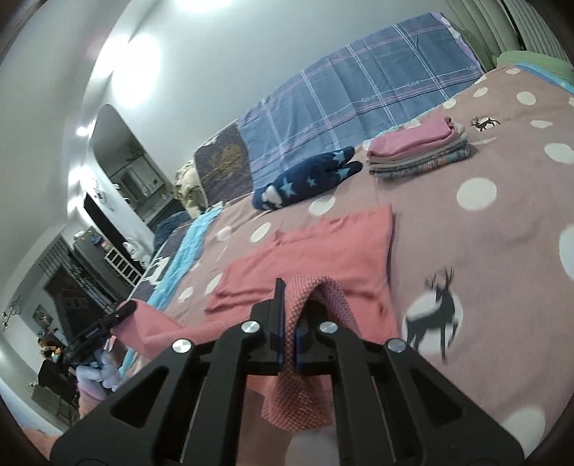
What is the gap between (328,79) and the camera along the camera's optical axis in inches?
37.93

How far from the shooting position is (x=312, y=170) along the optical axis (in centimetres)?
52.3

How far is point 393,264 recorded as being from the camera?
0.26 metres

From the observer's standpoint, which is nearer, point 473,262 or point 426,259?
point 473,262

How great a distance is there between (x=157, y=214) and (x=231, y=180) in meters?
2.60

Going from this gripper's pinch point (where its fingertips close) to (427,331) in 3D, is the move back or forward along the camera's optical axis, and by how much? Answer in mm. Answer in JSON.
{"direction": "forward", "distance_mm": 42}

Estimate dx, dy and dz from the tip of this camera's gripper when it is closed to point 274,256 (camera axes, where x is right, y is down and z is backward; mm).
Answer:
(-28, 24, -331)

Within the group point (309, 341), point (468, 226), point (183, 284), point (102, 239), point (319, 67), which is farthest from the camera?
point (102, 239)

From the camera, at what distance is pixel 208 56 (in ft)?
3.79

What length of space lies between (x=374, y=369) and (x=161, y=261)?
3.820 ft

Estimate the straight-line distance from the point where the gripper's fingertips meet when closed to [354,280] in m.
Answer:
0.18

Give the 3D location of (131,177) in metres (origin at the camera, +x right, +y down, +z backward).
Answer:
(-3.092, -0.998, -3.456)

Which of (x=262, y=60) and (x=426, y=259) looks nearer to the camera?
(x=426, y=259)

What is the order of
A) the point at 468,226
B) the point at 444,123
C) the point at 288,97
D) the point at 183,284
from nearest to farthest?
the point at 468,226 < the point at 444,123 < the point at 183,284 < the point at 288,97

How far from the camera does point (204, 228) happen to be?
3.204 ft

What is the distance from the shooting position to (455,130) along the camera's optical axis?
0.922 feet

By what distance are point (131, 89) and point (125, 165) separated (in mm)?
2446

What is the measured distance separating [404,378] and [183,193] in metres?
1.78

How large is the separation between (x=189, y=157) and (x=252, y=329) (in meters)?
1.96

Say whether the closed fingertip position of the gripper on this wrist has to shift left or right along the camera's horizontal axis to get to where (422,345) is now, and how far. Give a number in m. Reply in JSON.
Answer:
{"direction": "right", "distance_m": 0.130}

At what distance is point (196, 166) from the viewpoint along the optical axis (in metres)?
1.54

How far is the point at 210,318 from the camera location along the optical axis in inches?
16.54

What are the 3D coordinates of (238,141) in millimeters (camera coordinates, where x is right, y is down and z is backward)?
(-330, -574, -1352)

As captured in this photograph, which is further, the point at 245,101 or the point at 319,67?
the point at 245,101

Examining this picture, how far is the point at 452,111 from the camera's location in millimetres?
509

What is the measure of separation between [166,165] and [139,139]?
484mm

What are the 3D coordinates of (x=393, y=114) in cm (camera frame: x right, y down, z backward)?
(48.7, -52.1, -83.4)
